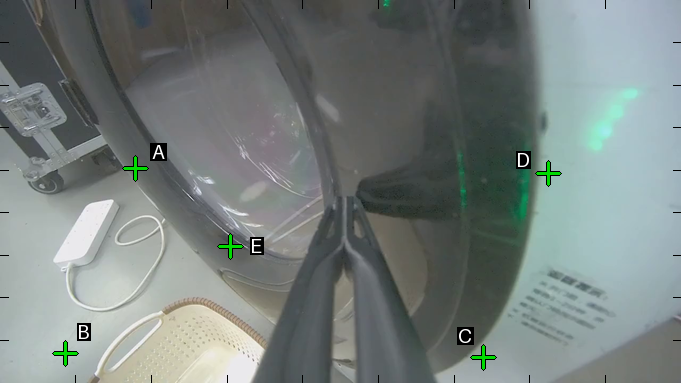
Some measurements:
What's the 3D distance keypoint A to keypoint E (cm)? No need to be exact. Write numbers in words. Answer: seventeen centimetres
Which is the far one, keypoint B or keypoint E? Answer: keypoint B
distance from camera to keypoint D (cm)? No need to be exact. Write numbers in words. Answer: nine centimetres
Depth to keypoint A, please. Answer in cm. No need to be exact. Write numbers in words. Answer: thirty-four centimetres
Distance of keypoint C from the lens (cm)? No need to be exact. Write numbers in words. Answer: seventeen centimetres
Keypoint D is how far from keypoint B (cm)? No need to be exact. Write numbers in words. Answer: eighty-eight centimetres
